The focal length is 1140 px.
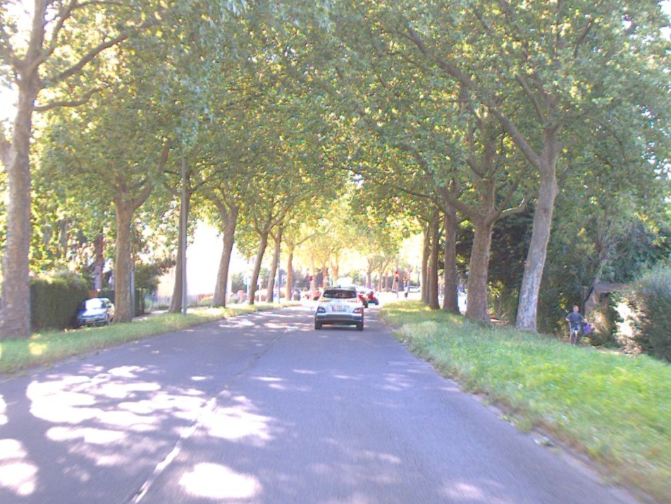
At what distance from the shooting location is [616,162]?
40446 millimetres

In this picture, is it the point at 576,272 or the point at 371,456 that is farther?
the point at 576,272

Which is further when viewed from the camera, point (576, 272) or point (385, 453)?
point (576, 272)

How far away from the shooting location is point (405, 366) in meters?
23.2

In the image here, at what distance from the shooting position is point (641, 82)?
98.8 ft

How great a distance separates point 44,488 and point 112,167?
31.6 meters

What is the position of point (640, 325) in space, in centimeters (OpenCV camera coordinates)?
(990, 227, 3703)

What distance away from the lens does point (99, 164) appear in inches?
1530

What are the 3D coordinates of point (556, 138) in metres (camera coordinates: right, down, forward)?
(7.02, -3.43, 36.28)

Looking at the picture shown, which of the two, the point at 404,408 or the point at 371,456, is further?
the point at 404,408

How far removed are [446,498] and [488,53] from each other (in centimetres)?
2671

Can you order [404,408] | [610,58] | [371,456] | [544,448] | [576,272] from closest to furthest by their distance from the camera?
1. [371,456]
2. [544,448]
3. [404,408]
4. [610,58]
5. [576,272]

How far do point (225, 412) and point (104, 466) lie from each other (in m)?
4.29

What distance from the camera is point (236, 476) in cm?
902

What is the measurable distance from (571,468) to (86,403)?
715cm

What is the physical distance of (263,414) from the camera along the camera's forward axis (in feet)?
44.9

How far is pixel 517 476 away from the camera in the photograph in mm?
9350

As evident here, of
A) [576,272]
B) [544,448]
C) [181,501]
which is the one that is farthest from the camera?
[576,272]

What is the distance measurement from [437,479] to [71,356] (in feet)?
51.7

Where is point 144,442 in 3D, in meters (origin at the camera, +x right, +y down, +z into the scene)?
(-1.86, 1.76, 10.97)

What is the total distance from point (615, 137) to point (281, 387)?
79.4 ft

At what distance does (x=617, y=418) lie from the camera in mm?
12125

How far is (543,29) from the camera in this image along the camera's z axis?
115ft
